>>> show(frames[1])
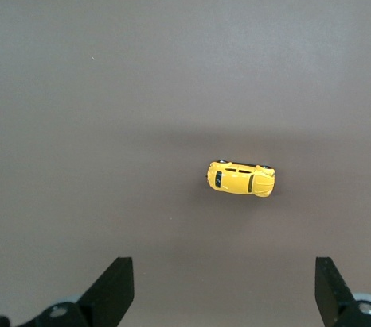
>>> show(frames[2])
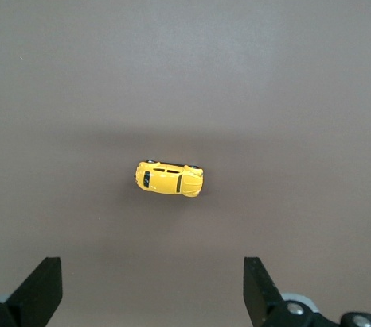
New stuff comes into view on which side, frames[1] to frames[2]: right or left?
Right

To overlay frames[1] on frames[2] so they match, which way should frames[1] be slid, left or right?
Left

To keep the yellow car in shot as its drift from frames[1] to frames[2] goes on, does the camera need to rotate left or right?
Left

